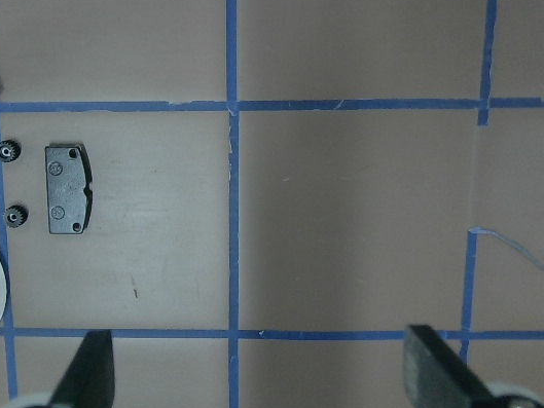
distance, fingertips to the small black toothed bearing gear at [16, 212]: 39.0 cm
